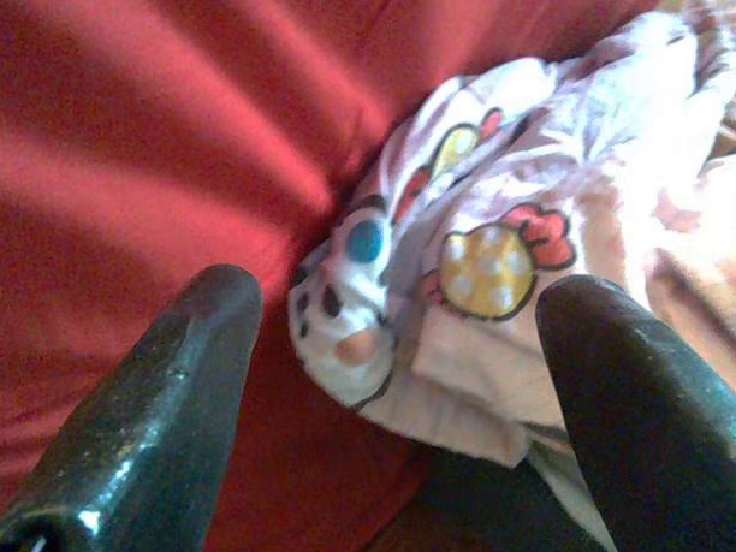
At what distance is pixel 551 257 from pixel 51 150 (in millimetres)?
251

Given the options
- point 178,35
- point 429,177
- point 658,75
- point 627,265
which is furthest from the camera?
point 658,75

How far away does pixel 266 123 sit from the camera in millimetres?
210

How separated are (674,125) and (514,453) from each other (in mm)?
277

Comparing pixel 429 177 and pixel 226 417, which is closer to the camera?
pixel 226 417

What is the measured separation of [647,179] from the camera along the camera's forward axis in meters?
0.33

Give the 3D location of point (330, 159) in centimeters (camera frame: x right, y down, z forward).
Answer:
(-2.3, -6.8, 28.1)

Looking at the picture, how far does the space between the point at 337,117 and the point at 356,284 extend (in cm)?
10.0

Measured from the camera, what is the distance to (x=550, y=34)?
0.44 m

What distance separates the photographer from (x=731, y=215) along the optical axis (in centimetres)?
32.3

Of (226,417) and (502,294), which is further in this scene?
(502,294)

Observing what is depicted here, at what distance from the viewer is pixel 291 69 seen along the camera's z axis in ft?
0.66

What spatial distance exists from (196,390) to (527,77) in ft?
1.39

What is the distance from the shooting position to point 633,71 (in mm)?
379

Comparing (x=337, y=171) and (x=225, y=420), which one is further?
(x=337, y=171)

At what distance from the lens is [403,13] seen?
0.806ft

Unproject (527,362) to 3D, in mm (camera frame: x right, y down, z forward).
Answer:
(95, 52, 287)

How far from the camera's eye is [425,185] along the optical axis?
32.5 centimetres

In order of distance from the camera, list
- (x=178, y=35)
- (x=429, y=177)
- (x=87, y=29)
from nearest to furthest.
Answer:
(x=87, y=29)
(x=178, y=35)
(x=429, y=177)

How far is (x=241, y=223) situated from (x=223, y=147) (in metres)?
0.05

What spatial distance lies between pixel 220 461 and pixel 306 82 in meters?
0.18

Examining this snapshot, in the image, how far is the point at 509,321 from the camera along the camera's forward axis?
0.29 metres

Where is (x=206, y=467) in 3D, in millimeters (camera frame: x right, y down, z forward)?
(-24, 28, 70)
